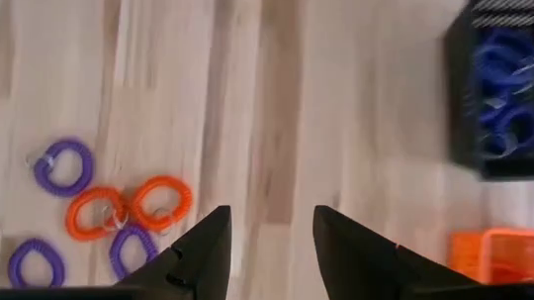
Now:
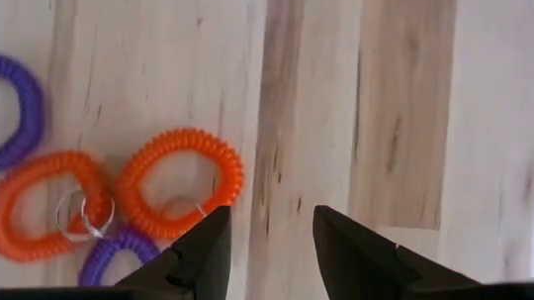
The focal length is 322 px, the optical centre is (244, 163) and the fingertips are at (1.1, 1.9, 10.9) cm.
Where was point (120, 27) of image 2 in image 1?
[131, 125]
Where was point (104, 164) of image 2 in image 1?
[123, 193]
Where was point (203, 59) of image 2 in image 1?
[172, 142]
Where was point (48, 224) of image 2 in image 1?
[95, 222]
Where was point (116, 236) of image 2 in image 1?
[128, 228]
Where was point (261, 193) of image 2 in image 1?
[201, 207]
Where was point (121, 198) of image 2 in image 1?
[131, 209]
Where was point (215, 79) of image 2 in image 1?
[178, 152]
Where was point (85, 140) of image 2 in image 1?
[114, 181]
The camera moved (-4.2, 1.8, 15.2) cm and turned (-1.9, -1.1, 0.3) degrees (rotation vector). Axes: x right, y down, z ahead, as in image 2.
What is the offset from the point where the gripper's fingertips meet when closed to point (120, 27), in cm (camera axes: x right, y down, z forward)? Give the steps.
In image 1: (131, 125)
Lens distortion: small
Without the rotation = (131, 125) rotated by (1.9, 1.1, -0.3) degrees = (137, 115)
Shift in y = 115 − 27 = 88 px
Pixels from centre = 115 − 163 = -48 px
Depth = (focal length × move down − pixels from centre × move ahead) / shift = (322 × 1.8 − (-48) × 15.2) / 88 = (579.6 − (-729.6)) / 88 = 1309.2 / 88 = 14.9 cm
Right of the camera = (x − centre x) × depth / focal length = (120 − 244) × 14.9 / 322 = -5.7 cm
Down from the camera = (y − centre y) × depth / focal length = (27 − 163) × 14.9 / 322 = -6.3 cm
From the fingertips = (right, down, depth) − fingertips = (-5.7, -6.3, 14.9) − (1.1, 1.9, 10.9) = (-6.8, -8.2, 4.0) cm
Would closing now pinch that exact spot? no
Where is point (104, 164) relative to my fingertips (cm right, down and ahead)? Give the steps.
In image 1: (123, 193)
Lens distortion: small
Without the rotation = (123, 193) rotated by (1.9, 1.1, -0.3) degrees = (130, 183)
Shift in x = 130 − 104 = 26 px
Pixels from centre = 130 − 244 = -114 px
Depth = (focal length × move right − pixels from centre × move ahead) / shift = (322 × (-4.2) − (-114) × 15.2) / 26 = (-1352.4 − (-1732.8)) / 26 = 380.4 / 26 = 14.6 cm
Right of the camera = (x − centre x) × depth / focal length = (104 − 244) × 14.6 / 322 = -6.3 cm
Down from the camera = (y − centre y) × depth / focal length = (164 − 163) × 14.6 / 322 = 0.0 cm
From the fingertips = (right, down, depth) − fingertips = (-6.3, 0.0, 14.6) − (1.1, 1.9, 10.9) = (-7.4, -1.9, 3.7) cm
Would closing now pinch that exact spot? no
